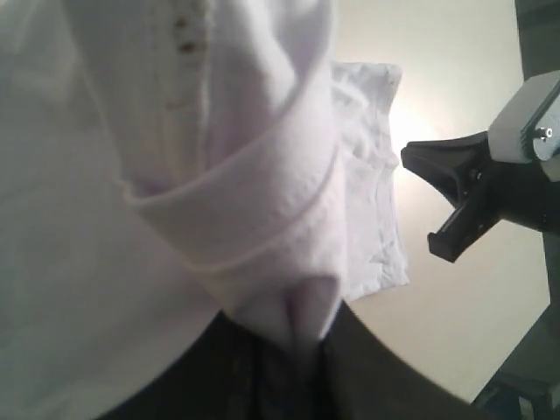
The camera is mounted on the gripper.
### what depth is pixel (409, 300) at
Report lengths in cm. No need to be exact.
around 50 cm

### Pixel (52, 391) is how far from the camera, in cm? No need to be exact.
around 25 cm

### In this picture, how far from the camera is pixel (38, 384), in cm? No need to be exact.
around 24 cm

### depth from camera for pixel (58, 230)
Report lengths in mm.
around 251 mm

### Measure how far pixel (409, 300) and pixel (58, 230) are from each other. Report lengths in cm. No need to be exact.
around 39 cm

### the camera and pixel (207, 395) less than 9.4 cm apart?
yes

